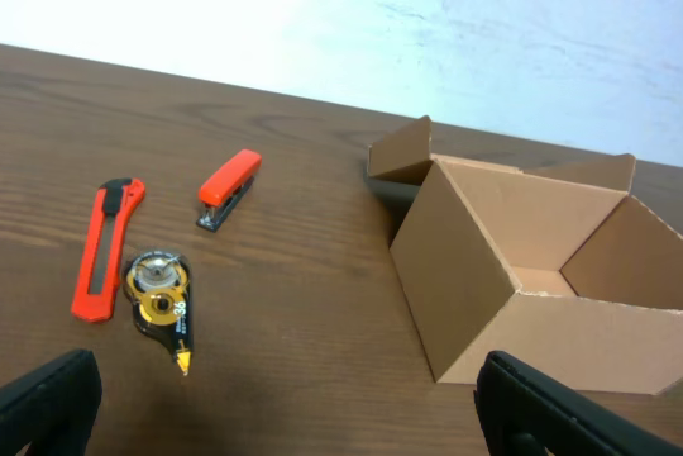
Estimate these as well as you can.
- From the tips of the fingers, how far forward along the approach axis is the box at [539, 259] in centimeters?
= 26.8
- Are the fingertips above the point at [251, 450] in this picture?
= yes
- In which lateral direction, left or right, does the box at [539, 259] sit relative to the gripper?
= right
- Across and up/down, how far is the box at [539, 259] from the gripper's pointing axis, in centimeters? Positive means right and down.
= (24.4, 12.5)
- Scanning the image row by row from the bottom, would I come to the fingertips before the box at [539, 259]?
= yes
